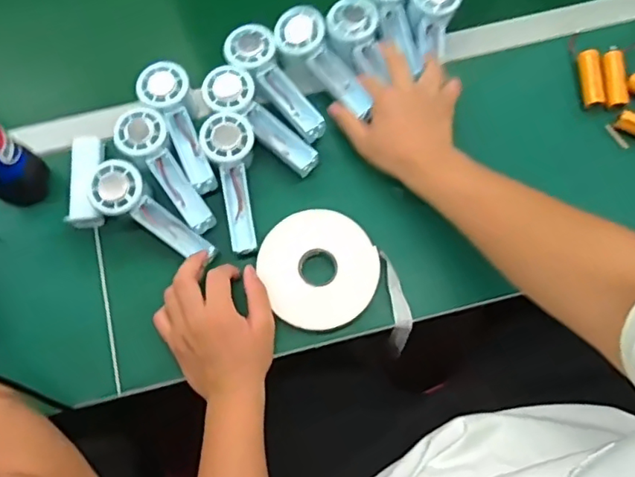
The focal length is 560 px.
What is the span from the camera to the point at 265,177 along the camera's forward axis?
0.671 m

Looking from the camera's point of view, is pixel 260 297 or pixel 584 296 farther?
pixel 260 297

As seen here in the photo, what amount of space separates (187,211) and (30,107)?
122.5 cm

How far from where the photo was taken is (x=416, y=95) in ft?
2.054

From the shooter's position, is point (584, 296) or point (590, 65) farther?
point (590, 65)

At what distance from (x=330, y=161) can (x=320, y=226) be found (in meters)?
0.098

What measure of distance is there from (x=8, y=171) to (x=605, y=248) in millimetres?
579

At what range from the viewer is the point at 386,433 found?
696 millimetres

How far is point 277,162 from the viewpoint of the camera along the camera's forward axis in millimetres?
669

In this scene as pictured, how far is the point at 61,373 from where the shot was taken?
25.23 inches

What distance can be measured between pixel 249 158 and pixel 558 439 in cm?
43.6

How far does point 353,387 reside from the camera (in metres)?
0.709

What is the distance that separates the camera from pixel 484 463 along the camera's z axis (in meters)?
0.518

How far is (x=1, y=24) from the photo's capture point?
1424 mm

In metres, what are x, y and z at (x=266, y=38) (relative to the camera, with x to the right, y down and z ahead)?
(-0.060, -0.232, 0.656)

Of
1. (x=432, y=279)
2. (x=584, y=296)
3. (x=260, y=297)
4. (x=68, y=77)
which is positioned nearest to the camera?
(x=584, y=296)

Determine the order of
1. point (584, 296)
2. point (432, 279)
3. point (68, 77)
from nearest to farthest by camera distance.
point (584, 296) → point (432, 279) → point (68, 77)

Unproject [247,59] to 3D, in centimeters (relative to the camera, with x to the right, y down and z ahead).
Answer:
(-8.0, -20.5, 64.8)

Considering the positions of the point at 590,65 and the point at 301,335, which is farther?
the point at 590,65

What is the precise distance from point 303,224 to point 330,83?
174mm

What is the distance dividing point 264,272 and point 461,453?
0.870 feet

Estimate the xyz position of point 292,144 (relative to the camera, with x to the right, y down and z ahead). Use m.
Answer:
(-0.029, -0.108, 0.647)

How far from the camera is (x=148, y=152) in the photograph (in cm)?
62.1
